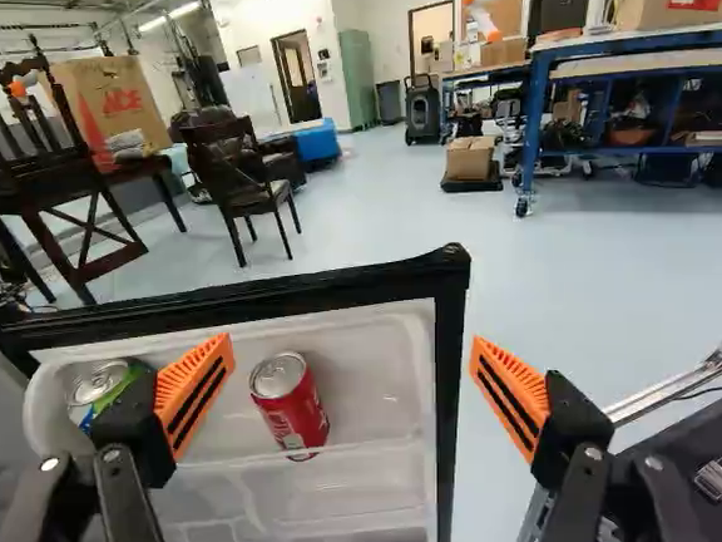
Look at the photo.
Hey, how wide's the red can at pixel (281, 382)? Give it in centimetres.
5.0 centimetres

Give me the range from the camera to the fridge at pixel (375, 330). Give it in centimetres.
28.7 centimetres

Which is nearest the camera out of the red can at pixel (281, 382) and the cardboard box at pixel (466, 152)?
the red can

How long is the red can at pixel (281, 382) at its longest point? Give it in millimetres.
91 millimetres

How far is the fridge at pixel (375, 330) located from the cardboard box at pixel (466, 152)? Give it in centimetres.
292.1 centimetres

